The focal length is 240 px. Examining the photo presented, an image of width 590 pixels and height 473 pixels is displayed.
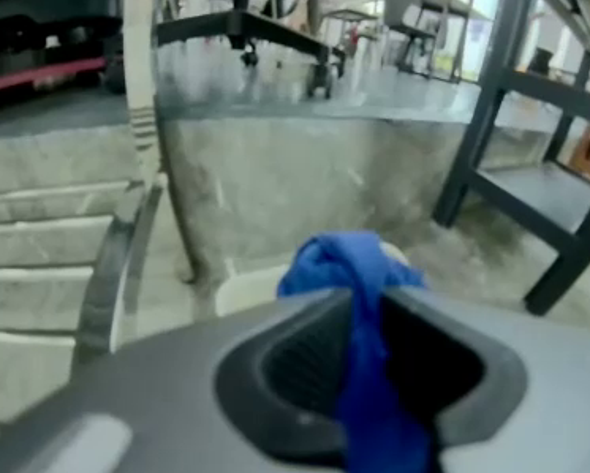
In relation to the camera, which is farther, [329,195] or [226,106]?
[329,195]

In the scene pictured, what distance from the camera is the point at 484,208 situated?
24.31 inches

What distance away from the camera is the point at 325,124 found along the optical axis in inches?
13.10

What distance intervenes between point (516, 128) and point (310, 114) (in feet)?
2.07

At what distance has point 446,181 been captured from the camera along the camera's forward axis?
0.51 metres

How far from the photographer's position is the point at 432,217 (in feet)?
1.95

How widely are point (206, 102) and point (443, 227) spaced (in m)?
0.62

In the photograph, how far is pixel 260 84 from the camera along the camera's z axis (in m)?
0.42

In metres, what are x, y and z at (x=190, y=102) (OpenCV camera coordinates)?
(-0.155, -0.176, 0.301)

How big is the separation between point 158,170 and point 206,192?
0.09 m

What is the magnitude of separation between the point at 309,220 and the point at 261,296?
19.7 centimetres

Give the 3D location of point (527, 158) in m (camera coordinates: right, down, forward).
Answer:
(0.812, -0.236, 0.553)

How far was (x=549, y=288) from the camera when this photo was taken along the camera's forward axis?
29.6cm

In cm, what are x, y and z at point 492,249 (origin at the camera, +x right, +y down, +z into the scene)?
(50.9, 6.1, 50.0)

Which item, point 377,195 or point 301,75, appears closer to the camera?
point 377,195

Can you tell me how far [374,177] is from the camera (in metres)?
0.44

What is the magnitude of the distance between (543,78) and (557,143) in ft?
2.15

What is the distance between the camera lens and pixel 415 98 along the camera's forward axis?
1.691ft

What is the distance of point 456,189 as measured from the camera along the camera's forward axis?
0.49m

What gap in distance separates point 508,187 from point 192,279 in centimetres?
69.4

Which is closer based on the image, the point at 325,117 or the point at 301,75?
the point at 325,117
